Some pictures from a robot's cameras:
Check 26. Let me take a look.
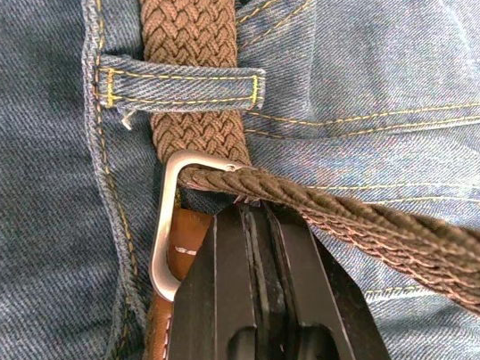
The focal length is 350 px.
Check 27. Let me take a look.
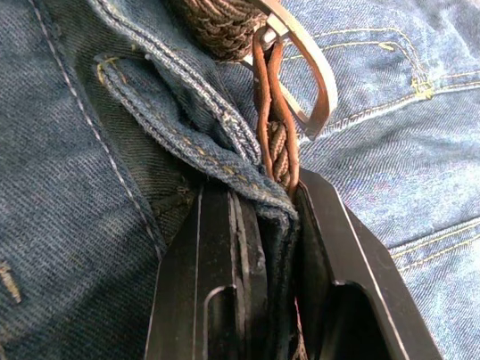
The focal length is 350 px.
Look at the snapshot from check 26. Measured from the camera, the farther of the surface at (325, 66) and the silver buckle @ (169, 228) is the surface at (325, 66).
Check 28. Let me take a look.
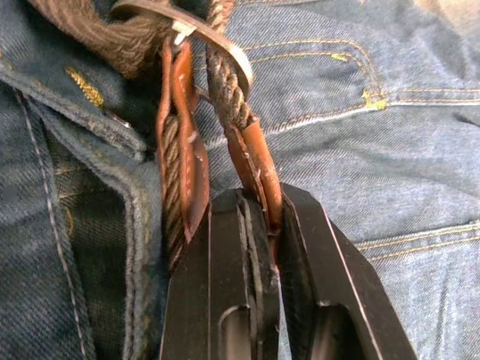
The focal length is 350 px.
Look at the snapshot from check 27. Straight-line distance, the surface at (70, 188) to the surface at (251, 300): 5.0 centimeters.
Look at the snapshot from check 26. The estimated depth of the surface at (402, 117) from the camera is 13.5 centimeters.
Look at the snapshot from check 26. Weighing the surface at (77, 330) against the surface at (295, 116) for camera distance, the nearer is the surface at (77, 330).
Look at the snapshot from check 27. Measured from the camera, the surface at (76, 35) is 9.5 centimeters away.
